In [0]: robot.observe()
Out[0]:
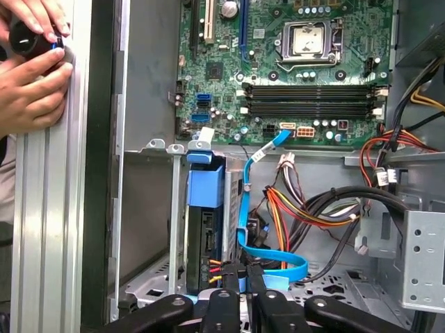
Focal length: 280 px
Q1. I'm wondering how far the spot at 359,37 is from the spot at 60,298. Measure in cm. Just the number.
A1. 54.4

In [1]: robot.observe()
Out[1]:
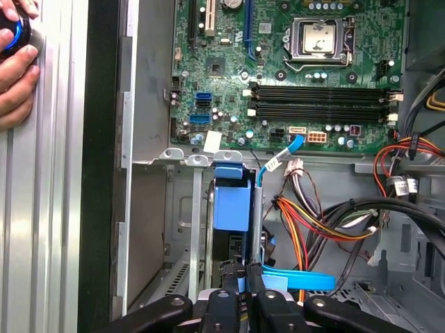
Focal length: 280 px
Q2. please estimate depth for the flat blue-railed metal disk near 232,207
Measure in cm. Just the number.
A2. 16.7

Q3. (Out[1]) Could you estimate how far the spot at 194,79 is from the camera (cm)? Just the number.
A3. 31.1

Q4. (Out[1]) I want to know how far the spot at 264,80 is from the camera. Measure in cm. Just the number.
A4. 30.4

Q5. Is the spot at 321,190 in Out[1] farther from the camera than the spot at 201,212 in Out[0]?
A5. yep

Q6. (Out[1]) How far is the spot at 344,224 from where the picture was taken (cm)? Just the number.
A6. 29.1

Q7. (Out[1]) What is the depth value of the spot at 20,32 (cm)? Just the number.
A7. 31.5

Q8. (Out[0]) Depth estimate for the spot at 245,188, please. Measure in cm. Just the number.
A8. 27.8

